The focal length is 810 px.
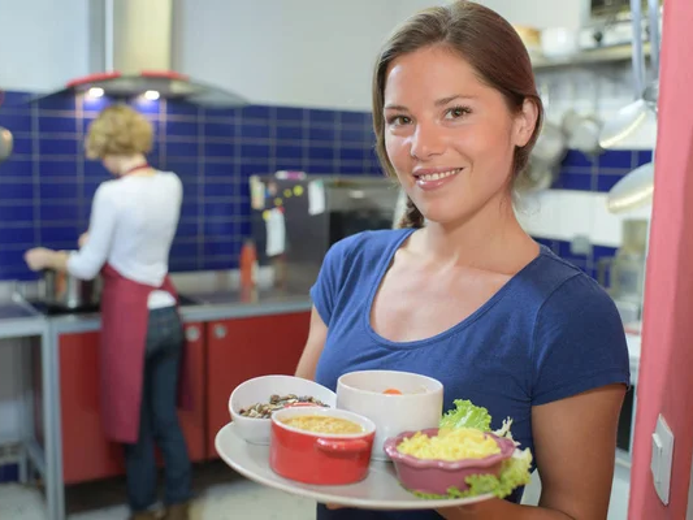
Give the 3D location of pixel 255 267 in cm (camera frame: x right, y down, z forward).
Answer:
(-43, 3, 386)

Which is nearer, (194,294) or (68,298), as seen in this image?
(68,298)

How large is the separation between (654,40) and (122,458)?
246cm

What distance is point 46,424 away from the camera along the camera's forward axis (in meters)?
2.96

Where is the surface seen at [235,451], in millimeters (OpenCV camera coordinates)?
(-121, 209, 884)

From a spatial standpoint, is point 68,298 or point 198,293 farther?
point 198,293

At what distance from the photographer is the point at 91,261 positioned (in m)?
2.92

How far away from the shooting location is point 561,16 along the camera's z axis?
3082mm

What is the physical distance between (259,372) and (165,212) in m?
0.88

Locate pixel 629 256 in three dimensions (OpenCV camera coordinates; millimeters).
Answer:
(1111, -13, 3188)

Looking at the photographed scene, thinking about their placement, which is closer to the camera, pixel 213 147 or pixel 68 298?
pixel 68 298

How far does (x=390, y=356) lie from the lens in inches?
42.4

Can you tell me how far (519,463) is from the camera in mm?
816

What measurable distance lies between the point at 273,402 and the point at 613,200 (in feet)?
4.69

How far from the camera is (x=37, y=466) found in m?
3.23

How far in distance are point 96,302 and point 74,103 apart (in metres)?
0.90

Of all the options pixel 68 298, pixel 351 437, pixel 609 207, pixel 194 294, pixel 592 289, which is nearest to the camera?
pixel 351 437

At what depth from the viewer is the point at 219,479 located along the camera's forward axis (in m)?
3.50

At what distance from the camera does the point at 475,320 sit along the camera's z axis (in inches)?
41.7

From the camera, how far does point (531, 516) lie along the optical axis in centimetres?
97

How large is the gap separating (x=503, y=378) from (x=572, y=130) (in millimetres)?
2702

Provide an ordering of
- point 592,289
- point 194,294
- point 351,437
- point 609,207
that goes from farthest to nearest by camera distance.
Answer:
point 194,294
point 609,207
point 592,289
point 351,437

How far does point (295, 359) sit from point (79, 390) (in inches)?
36.5
